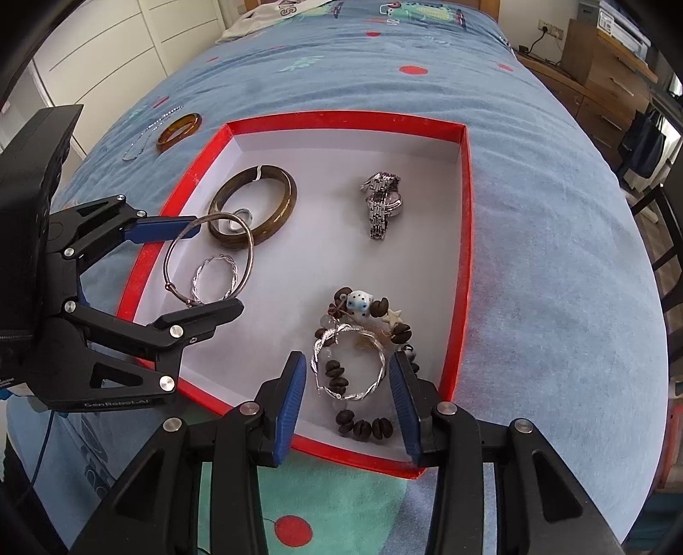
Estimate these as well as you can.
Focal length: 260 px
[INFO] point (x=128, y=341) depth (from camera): 89 mm.
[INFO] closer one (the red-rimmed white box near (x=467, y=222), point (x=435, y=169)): The red-rimmed white box near (x=467, y=222).
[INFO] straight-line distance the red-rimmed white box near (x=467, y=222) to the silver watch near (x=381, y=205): 59 mm.
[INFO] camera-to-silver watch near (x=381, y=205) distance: 159 mm.
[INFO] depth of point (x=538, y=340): 117 mm.
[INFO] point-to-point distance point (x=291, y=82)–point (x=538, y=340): 412 mm.
